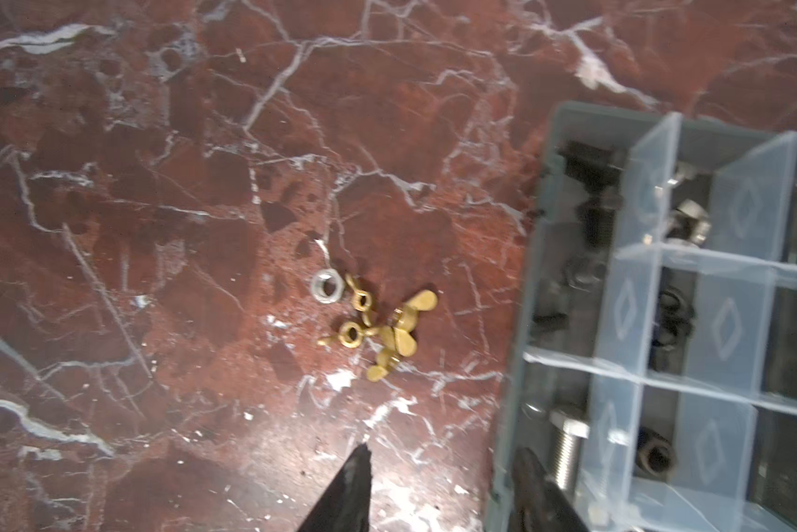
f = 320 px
To drag the screws at (567, 450) toward the middle of the image, which side of it do you hold, left or right?
(A) left (B) right
(A) left
If the screws at (567, 450) were moved halfway toward the loose nuts at (370, 330), would it then be left of the loose nuts at (370, 330) in the camera's view?
(A) yes (B) no
(B) no
If you stood in front of the camera looking at it, would the grey organizer box at (533, 269) be on your right?
(A) yes (B) no
(B) no
To get the grey organizer box at (533, 269) out of the picture by the longest sideways route, do I slide it right or left?
(A) left (B) right
(A) left
